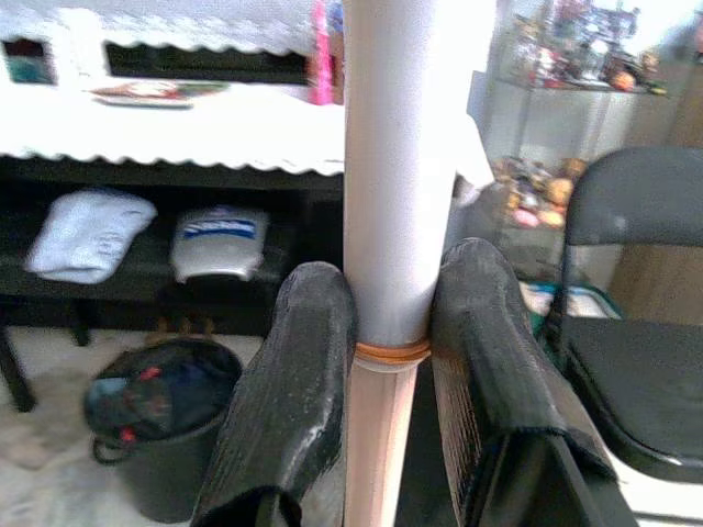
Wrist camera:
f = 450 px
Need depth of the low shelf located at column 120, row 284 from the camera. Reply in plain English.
In camera coordinates, the low shelf located at column 120, row 284 has a depth of 91.2 cm.

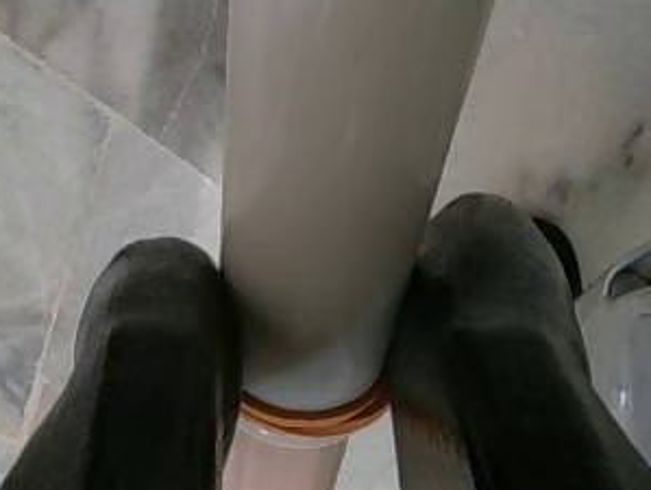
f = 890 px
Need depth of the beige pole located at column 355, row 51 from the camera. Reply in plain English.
In camera coordinates, the beige pole located at column 355, row 51 has a depth of 7.1 cm.

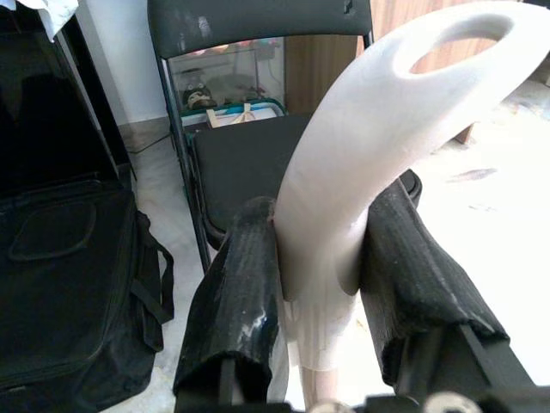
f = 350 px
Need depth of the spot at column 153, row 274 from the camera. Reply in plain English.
In camera coordinates, the spot at column 153, row 274 has a depth of 85.1 cm.

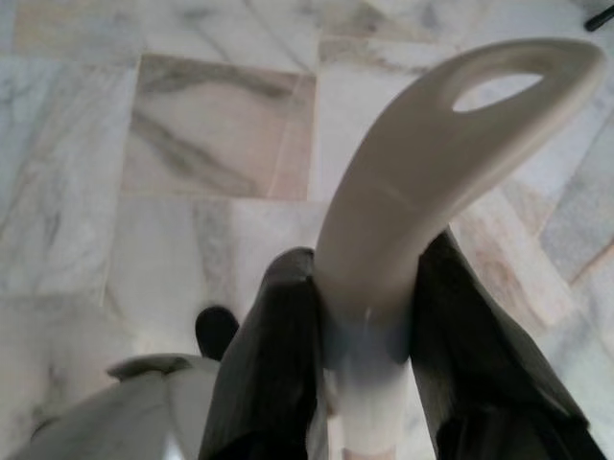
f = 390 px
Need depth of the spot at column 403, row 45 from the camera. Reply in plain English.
In camera coordinates, the spot at column 403, row 45 has a depth of 78.6 cm.

